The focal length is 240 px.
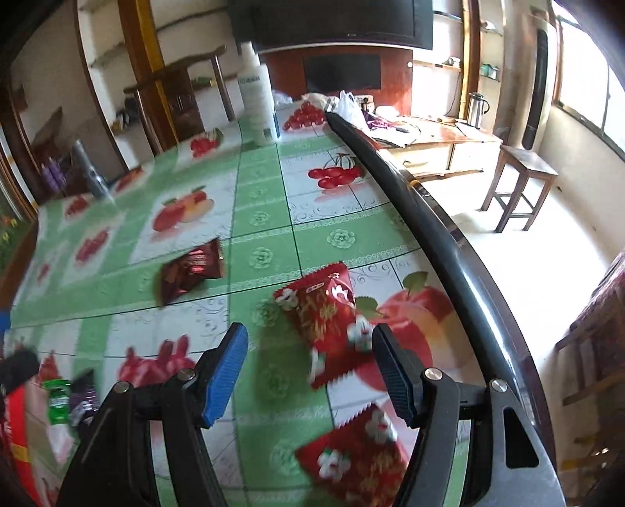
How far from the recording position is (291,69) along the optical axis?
3.465 feet

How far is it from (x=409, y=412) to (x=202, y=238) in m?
0.23

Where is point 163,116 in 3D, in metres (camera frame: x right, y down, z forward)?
(-0.799, -0.810, 0.948)

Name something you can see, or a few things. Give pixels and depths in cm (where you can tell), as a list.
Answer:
- dark red packet (191, 271): 17.2 cm
- fruit-print tablecloth (266, 218): 22.8 cm
- white bottle (258, 101): 28.7 cm
- red box (20, 429)
- red snack packet (328, 316): 13.2 cm
- wooden stool (520, 183)

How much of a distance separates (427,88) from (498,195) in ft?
3.10

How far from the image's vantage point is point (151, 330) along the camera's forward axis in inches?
6.40

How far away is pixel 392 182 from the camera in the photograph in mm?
230

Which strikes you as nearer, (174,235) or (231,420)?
(231,420)

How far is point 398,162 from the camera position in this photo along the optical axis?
280 mm

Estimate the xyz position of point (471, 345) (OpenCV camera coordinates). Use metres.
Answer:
(0.106, 0.053, 0.125)

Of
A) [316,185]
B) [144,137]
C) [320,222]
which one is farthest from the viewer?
[144,137]

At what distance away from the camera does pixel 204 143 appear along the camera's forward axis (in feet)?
1.25

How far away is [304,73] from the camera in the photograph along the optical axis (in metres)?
1.09

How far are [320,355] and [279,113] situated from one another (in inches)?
15.97

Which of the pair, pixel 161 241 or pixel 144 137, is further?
pixel 144 137

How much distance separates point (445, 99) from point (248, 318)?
2.12 metres

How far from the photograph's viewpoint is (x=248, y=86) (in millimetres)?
265

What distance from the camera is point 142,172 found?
38.8cm
